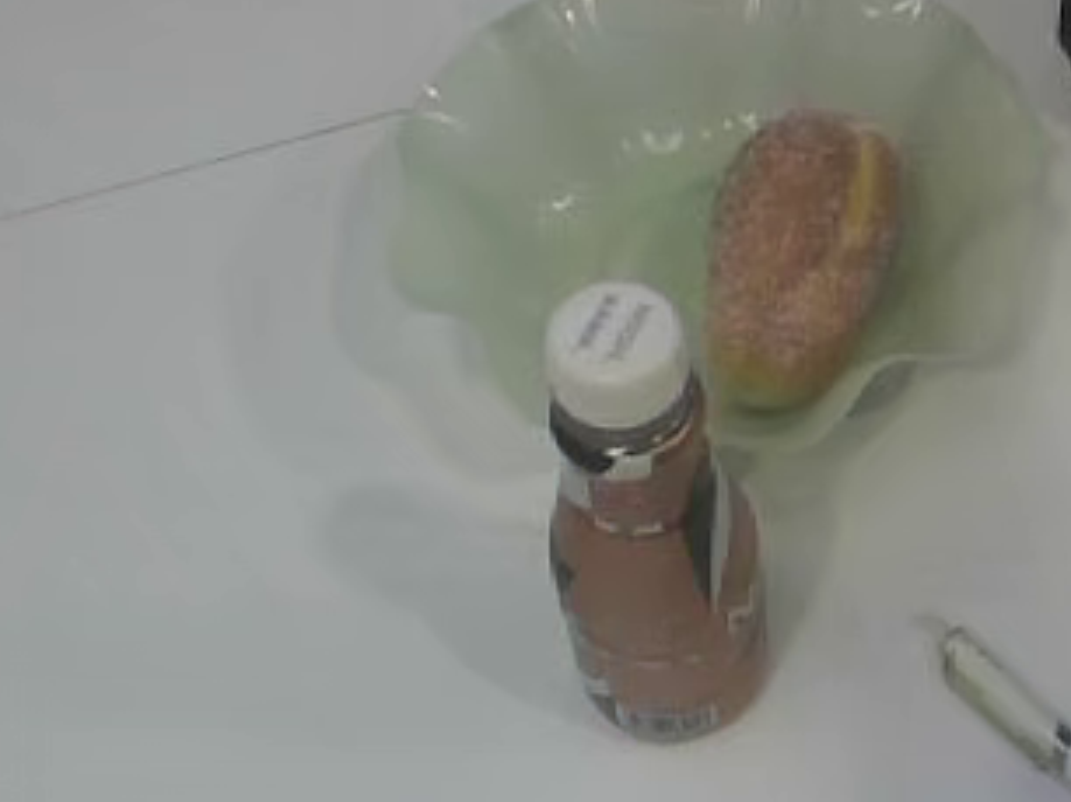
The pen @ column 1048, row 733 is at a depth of 500 millimetres.
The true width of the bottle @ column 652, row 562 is 51 millimetres.
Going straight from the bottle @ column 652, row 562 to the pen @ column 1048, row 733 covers 139 millimetres.
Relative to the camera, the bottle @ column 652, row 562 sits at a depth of 434 millimetres.
